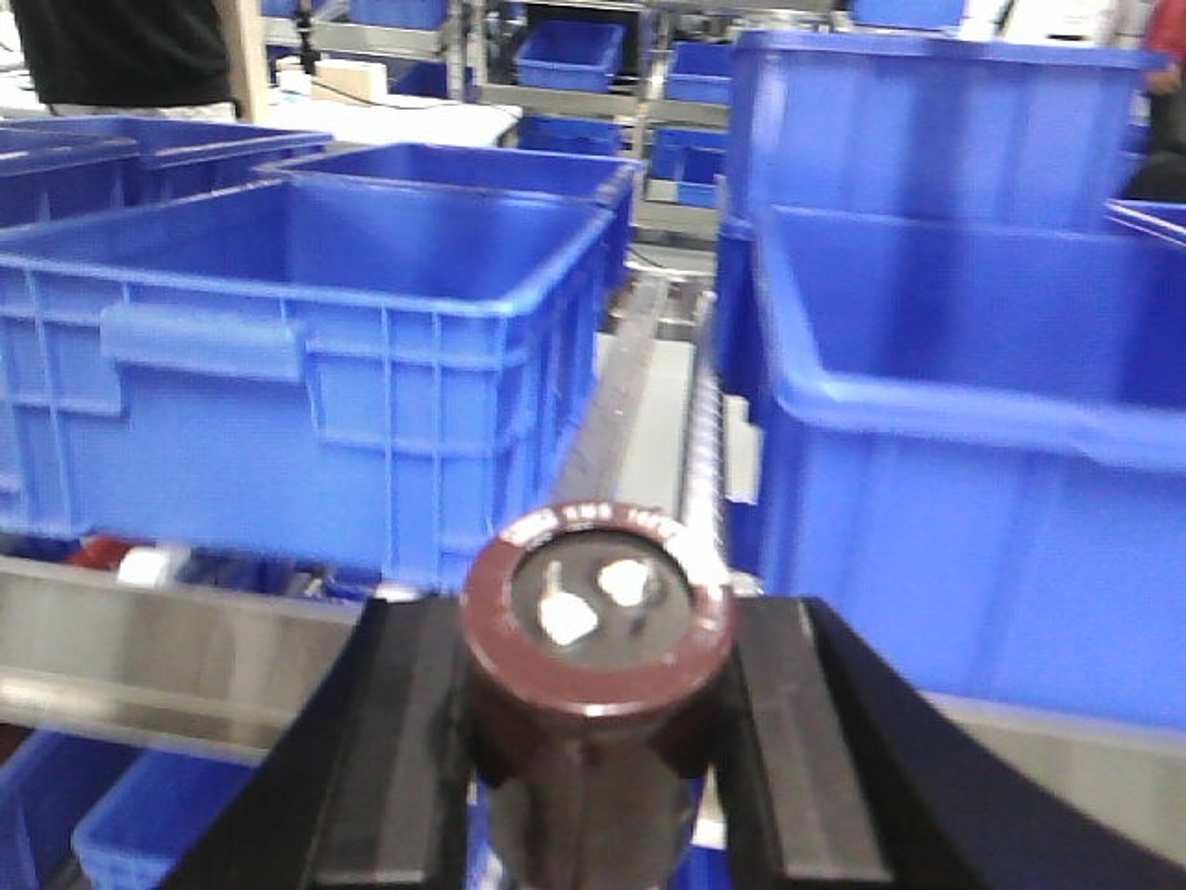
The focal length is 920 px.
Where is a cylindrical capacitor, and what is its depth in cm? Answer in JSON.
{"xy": [595, 607], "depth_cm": 9.5}
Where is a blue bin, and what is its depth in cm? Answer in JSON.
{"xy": [323, 369], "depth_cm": 47.6}
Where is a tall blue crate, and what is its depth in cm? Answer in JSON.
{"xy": [970, 416], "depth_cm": 37.4}
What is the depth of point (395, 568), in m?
0.515
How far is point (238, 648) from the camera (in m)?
0.461
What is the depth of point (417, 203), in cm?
85.1
